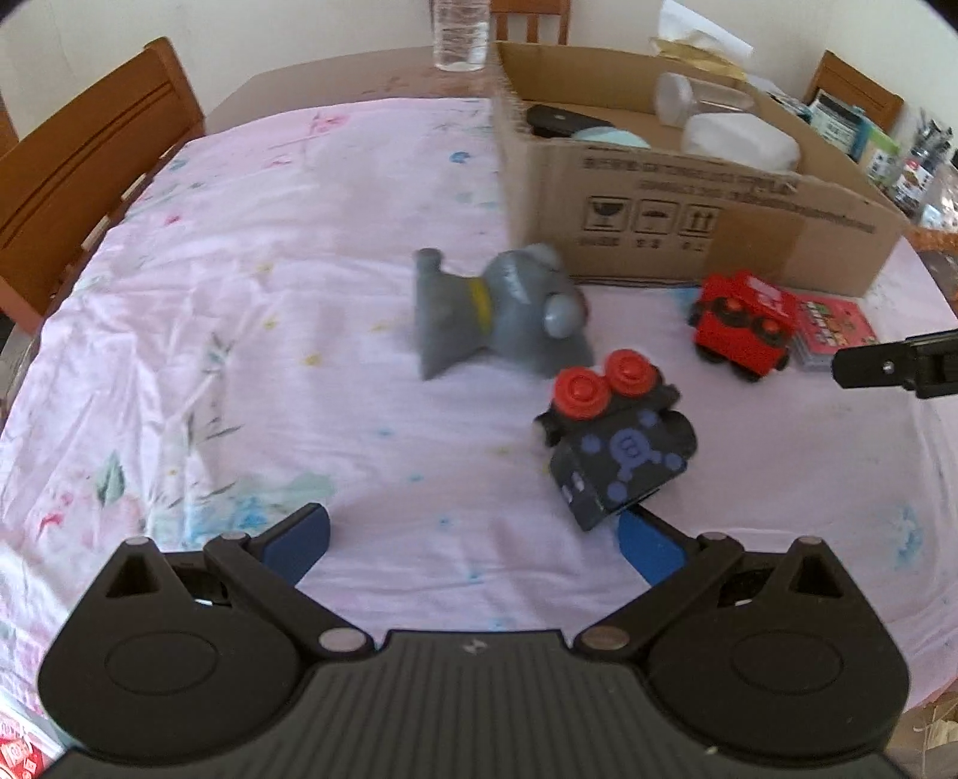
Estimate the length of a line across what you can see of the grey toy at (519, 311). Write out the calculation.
True size ≈ 6.4 cm
Opposite edges: (415, 316), (587, 309)
Apparent size = √((587 - 415)² + (316 - 309)²) = 172 px
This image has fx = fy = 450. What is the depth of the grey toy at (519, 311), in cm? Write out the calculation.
Distance = focal length · true size / apparent size = 450 · 6.4 / 172 = 16.7 cm
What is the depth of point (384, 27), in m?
0.890
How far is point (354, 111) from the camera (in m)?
0.334
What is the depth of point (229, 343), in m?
0.188
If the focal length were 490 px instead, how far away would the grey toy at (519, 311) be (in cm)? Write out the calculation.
Distance = focal length · true size / apparent size = 490 · 6.4 / 172 = 18.2 cm
